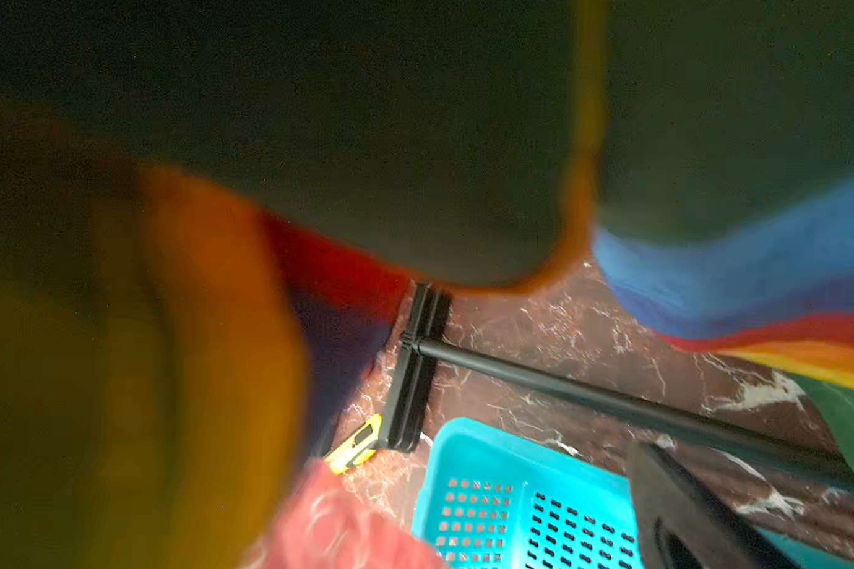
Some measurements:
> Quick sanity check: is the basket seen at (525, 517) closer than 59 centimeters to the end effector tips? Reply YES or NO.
YES
